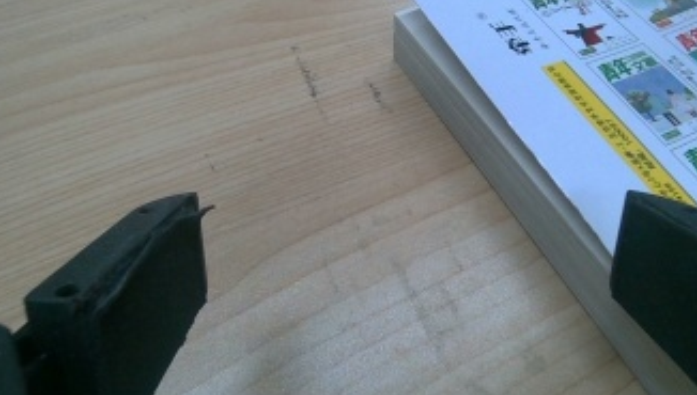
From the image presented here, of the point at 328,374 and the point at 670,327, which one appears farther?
the point at 328,374

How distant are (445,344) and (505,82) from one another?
0.253 feet

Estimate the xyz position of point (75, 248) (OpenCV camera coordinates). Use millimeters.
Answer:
(-86, 16, 147)

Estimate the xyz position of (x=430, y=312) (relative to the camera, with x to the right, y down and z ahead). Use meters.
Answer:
(0.023, 0.032, 0.128)

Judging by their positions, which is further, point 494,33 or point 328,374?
point 494,33

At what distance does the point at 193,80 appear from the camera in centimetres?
18.1

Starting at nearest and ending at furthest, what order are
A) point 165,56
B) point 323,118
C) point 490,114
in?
point 490,114, point 323,118, point 165,56

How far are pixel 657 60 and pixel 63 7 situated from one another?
0.795 feet

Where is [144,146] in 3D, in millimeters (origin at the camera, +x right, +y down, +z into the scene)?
(-73, -18, 166)

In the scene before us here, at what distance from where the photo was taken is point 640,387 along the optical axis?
0.374 ft

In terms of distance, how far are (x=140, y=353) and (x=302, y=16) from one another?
16.1 cm

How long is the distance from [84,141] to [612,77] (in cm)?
18.0

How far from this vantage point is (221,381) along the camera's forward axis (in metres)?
0.12

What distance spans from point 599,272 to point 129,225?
10.5 cm

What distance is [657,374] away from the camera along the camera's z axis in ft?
0.35

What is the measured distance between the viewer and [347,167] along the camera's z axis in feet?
0.51

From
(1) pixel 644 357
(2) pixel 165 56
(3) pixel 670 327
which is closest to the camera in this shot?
(3) pixel 670 327

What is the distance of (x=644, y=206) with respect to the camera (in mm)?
82

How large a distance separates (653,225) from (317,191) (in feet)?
0.31

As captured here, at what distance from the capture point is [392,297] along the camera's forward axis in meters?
0.13

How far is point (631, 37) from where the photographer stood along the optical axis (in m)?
0.15

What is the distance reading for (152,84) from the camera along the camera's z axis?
0.18 metres

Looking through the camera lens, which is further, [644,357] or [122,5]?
[122,5]
